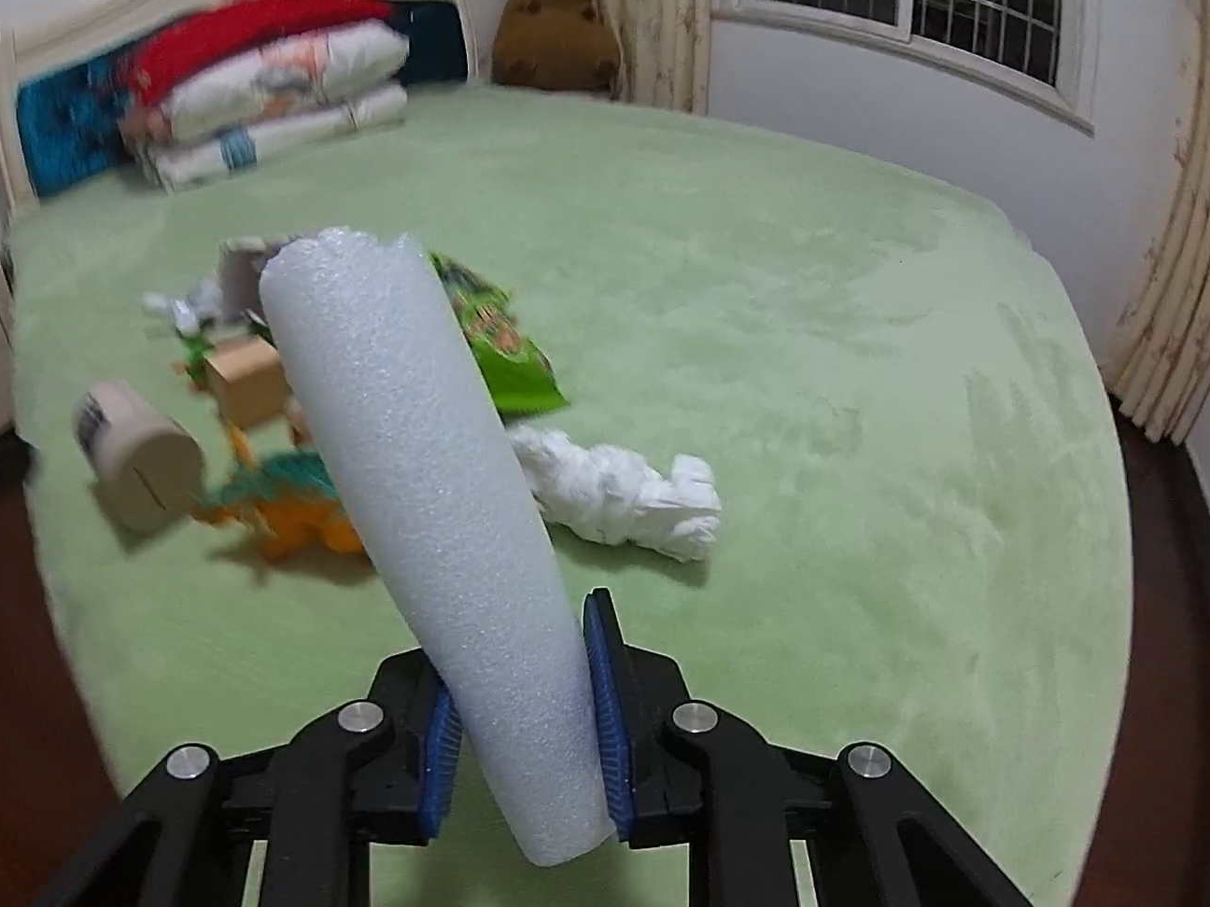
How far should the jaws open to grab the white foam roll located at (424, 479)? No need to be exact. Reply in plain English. A gripper closing on the white foam roll located at (424, 479) needs an opening of about 1 inch.
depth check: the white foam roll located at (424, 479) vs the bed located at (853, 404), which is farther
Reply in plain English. For the white foam roll located at (424, 479) versus the bed located at (853, 404), the deeper object is the bed.
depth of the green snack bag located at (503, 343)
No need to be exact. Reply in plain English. From where the picture was taken, the green snack bag located at (503, 343) is about 10 inches away.
